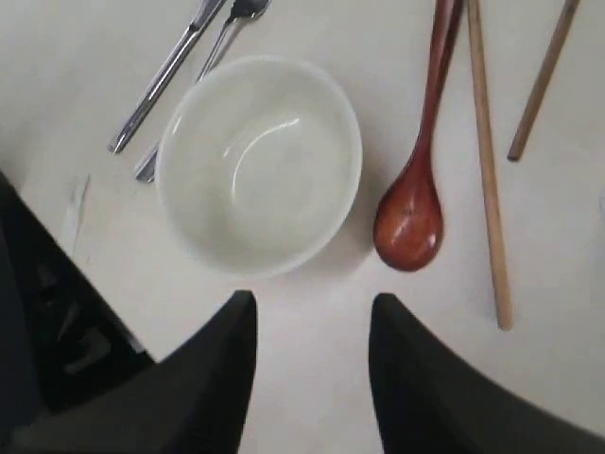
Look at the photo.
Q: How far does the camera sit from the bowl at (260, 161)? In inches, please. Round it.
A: 13 inches.
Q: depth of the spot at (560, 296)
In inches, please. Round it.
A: 10 inches.
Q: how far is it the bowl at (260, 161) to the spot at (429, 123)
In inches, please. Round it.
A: 4 inches.
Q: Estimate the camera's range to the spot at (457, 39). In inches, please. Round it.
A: 11 inches.
